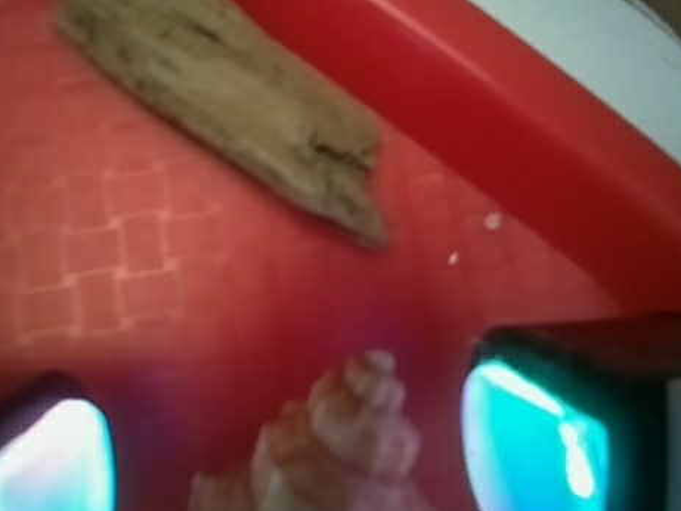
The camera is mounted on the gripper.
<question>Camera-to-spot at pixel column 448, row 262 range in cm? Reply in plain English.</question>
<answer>It's roughly 8.8 cm from the lens.</answer>
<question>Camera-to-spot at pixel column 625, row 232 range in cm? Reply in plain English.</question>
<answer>It's roughly 8.0 cm from the lens.</answer>
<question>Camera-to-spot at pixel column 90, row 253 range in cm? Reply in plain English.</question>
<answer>It's roughly 7.7 cm from the lens.</answer>
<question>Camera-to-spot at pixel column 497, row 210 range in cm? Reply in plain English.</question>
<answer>It's roughly 9.0 cm from the lens.</answer>
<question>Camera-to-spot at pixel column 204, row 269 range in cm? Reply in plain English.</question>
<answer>It's roughly 8.0 cm from the lens.</answer>
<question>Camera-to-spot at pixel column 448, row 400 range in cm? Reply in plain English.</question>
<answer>It's roughly 8.6 cm from the lens.</answer>
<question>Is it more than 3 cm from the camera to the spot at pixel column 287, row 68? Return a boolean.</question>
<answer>True</answer>
